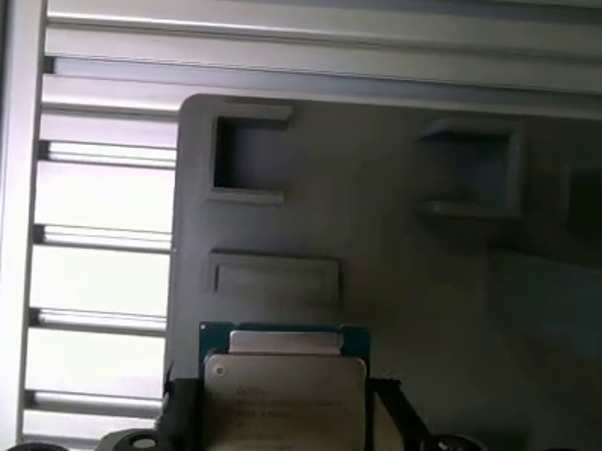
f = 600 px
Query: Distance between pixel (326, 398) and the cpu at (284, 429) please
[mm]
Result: The distance is about 14 mm.
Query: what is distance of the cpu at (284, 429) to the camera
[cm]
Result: Maybe 15.7 cm.
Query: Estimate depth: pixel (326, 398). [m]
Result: Approximately 0.158 m.
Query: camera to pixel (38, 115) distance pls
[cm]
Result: Estimated at 26.6 cm.
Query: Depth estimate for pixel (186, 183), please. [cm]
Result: 26.7 cm or so.
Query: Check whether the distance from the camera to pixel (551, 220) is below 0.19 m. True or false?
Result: False.
